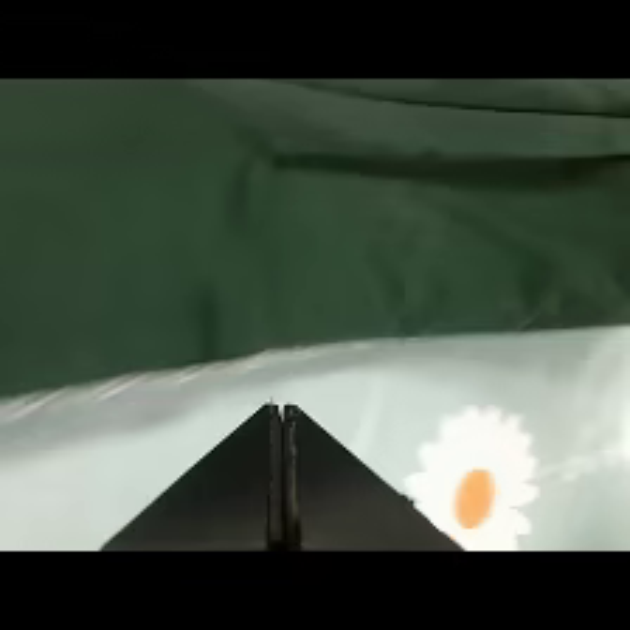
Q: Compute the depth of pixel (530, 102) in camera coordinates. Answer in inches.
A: 17.0 in
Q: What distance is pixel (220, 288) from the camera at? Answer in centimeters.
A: 31.6 cm
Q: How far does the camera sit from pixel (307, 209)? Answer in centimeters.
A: 34.2 cm
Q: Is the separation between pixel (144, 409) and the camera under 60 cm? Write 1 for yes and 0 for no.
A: 1
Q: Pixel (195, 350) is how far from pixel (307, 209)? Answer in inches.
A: 3.7 in
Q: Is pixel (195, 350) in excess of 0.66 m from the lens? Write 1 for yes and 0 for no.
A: 0
